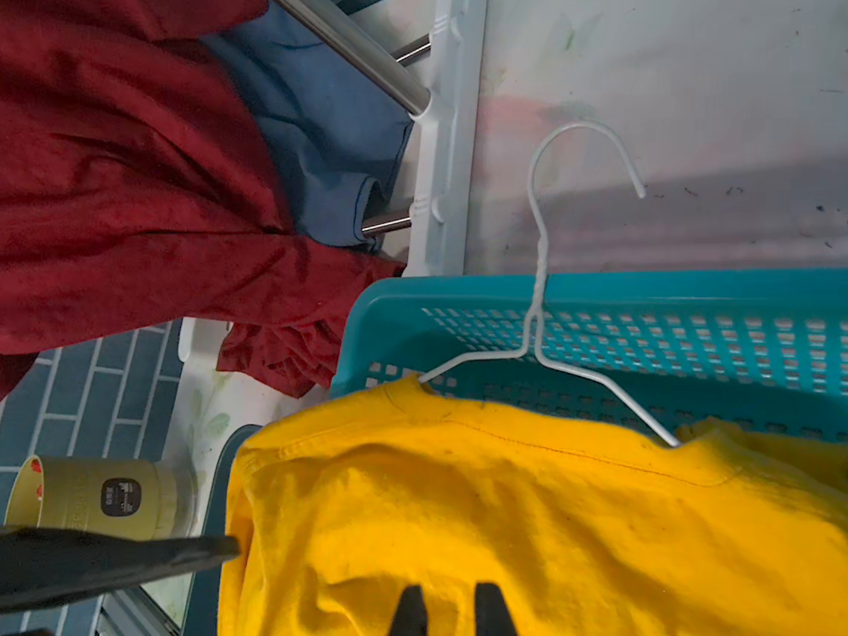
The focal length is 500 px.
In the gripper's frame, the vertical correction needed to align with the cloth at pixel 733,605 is 8.4 centimeters down.
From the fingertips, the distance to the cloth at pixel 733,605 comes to 15.0 centimeters.
